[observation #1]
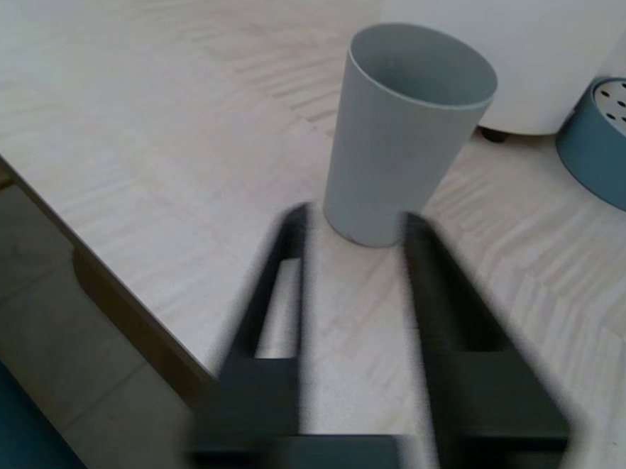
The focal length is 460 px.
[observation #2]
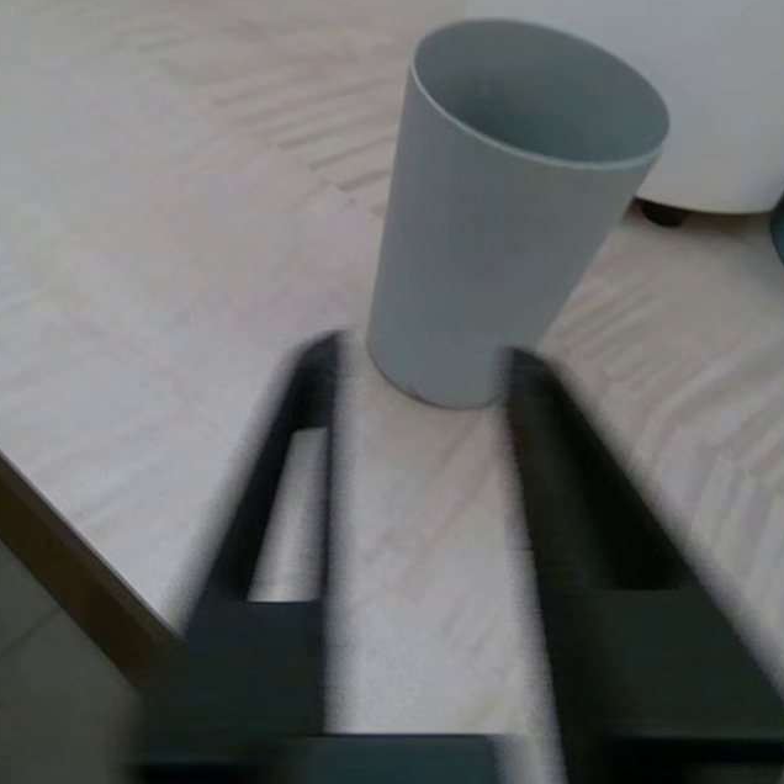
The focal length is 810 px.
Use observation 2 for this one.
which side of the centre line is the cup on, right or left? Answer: right
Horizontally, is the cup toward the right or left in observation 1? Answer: right
